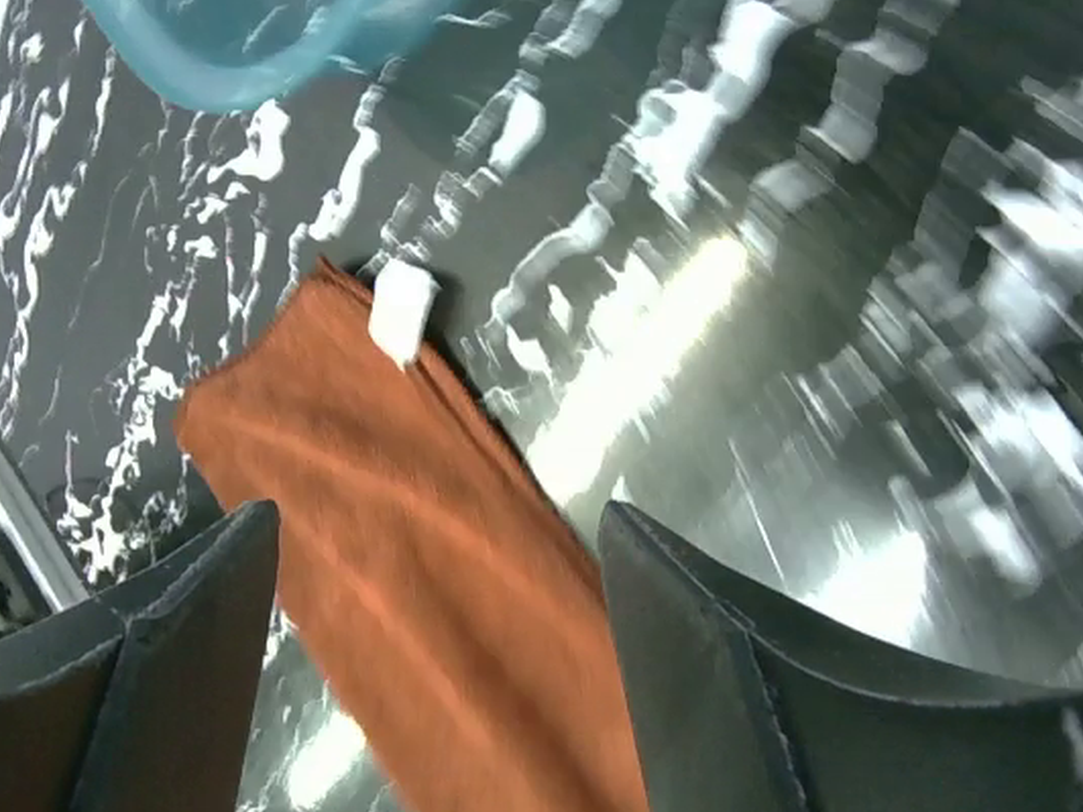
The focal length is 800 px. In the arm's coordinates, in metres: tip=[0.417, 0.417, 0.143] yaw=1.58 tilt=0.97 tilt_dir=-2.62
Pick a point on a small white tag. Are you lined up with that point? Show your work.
Small white tag: pixel (404, 285)
Spot straight below the gripper: (681, 447)
Gap right in the image ≈ -0.101 m
Gap up in the image ≈ 0.057 m
Image right, in the arm's axes = (cos(yaw), sin(yaw)) = (cos(1.58), sin(1.58)) = (-0.009, 1.000)
Image up, in the arm's axes = (-sin(yaw), cos(yaw)) = (-1.000, -0.009)
Move = gap right × image right + gap up × image up = -0.101 × (-0.009, 1.000) + 0.057 × (-1.000, -0.009) = (-0.056, -0.102) m
Target = tip + move = (0.417, 0.417) + (-0.056, -0.102) = (0.361, 0.315) m
Length of the move = √((-0.056)² + (-0.102)²) = 0.116 m
Lined up (within 0.02 m)? 0.116 ≥ 0.02, so no
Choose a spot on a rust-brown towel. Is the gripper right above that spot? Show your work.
Rust-brown towel: pixel (440, 595)
Spot straight below the gripper: (681, 447)
Gap right in the image ≈ -0.096 m
Gap up in the image ≈ -0.064 m
Image right, in the arm's axes = (cos(yaw), sin(yaw)) = (cos(1.58), sin(1.58)) = (-0.009, 1.000)
Image up, in the arm's axes = (-sin(yaw), cos(yaw)) = (-1.000, -0.009)
Move = gap right × image right + gap up × image up = -0.096 × (-0.009, 1.000) + (-0.064) × (-1.000, -0.009) = (0.065, -0.095) m
Target = tip + move = (0.417, 0.417) + (0.065, -0.095) = (0.482, 0.322) m
Length of the move = √(0.065² + (-0.095)²) = 0.115 m
Lined up (within 0.02 m)? 0.115 ≥ 0.02, so no
